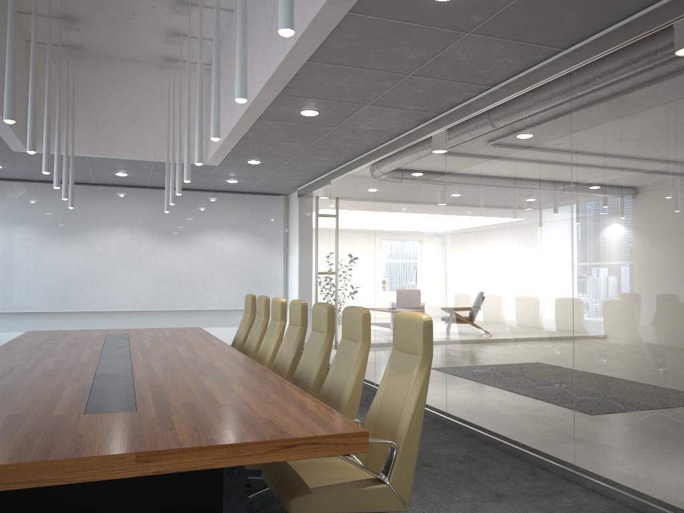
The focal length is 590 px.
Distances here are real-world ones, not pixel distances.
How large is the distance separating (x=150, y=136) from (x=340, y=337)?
442cm

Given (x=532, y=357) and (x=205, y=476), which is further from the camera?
(x=532, y=357)

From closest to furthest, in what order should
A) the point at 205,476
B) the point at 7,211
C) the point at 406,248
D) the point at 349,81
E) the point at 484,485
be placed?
1. the point at 205,476
2. the point at 484,485
3. the point at 349,81
4. the point at 406,248
5. the point at 7,211

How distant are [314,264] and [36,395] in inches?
308

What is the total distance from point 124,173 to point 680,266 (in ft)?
30.3

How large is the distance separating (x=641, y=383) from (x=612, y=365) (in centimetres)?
27

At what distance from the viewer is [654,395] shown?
405 centimetres

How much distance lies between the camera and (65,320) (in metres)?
11.7

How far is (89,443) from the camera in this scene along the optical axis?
8.42 feet

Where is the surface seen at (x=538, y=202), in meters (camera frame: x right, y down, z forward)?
(1.73, -0.47, 5.21)

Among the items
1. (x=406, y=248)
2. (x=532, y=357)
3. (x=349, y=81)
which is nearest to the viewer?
(x=532, y=357)

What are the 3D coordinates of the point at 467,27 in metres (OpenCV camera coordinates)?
(0.94, -1.72, 4.43)

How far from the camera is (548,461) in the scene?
502 centimetres

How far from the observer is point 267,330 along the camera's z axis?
273 inches

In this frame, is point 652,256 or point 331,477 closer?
point 331,477

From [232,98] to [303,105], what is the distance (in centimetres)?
145

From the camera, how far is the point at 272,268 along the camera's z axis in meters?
12.9

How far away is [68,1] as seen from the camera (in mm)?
7219

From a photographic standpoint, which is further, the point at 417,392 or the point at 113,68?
the point at 113,68

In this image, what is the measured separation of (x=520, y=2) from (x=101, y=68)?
7.10m

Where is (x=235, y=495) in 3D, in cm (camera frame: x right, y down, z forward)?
(-79, 178, 440)

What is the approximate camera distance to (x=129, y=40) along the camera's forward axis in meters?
8.40

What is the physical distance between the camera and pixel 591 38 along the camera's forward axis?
4.61 m
